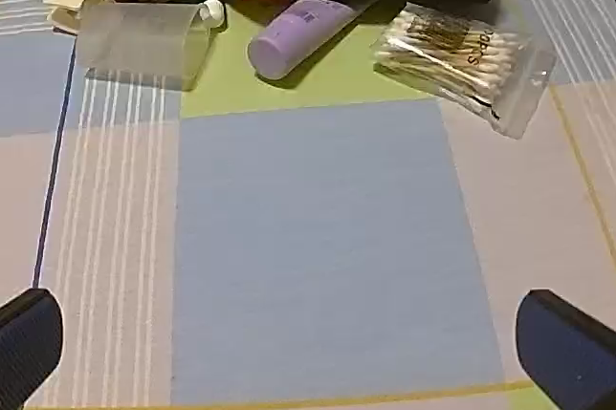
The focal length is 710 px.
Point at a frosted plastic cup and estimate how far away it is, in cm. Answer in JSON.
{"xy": [125, 39], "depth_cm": 41.7}
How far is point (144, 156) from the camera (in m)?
0.39
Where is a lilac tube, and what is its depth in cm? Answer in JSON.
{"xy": [306, 22], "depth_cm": 41.6}
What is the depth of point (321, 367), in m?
0.30
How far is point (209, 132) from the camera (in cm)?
40.0
